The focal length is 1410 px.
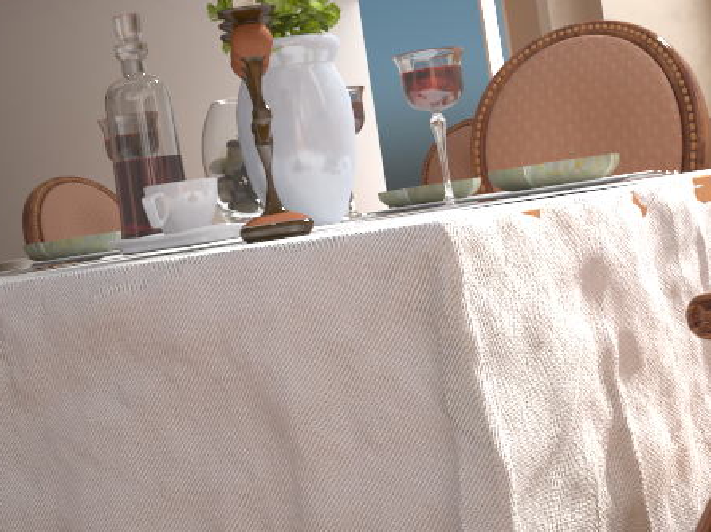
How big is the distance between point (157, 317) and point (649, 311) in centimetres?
40

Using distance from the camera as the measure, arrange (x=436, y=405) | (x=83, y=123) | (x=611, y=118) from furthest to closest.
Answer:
1. (x=83, y=123)
2. (x=611, y=118)
3. (x=436, y=405)

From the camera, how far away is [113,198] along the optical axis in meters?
4.60

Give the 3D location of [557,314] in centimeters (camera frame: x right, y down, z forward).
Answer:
(14, 3, 96)

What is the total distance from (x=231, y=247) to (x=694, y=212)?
447 millimetres

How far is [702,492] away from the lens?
1.19m

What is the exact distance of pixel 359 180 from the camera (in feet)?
61.4

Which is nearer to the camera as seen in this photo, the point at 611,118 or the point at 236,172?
the point at 236,172

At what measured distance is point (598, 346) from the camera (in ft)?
3.40

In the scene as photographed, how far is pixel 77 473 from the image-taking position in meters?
1.00

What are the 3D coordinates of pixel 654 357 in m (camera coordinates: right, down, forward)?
(0.24, 0.07, 1.12)

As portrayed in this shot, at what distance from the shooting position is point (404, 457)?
879 millimetres

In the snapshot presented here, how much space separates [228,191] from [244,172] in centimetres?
3

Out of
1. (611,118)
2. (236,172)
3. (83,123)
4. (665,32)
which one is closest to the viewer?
(236,172)

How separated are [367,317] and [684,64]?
1.32 m

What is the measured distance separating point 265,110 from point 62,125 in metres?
17.9

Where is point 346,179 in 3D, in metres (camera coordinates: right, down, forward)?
(-0.01, -0.08, 1.31)

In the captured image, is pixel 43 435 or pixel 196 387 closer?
pixel 196 387

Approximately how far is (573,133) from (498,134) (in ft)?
0.40

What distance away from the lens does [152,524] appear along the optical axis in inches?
38.4

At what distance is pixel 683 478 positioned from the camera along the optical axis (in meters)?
1.15

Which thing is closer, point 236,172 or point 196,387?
point 196,387

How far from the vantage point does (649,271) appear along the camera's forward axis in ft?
3.74
